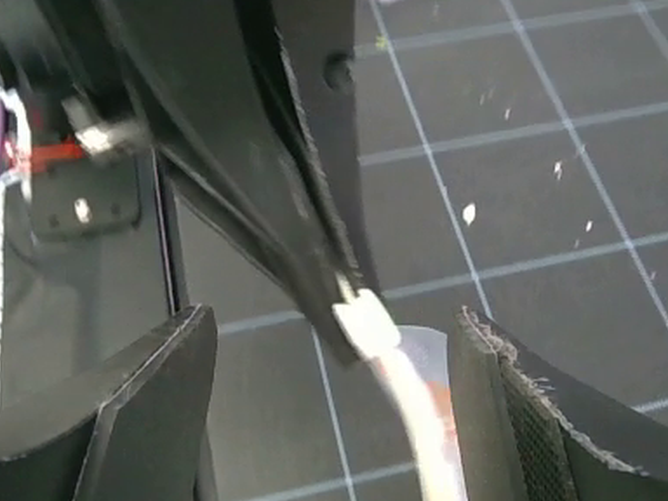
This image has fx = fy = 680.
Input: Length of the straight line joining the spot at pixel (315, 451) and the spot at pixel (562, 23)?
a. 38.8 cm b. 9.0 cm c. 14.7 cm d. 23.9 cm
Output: a.
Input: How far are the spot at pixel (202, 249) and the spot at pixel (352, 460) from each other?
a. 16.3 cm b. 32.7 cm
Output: a.
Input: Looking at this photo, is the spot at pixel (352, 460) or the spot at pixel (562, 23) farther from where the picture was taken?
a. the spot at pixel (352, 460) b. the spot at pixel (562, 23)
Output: b.
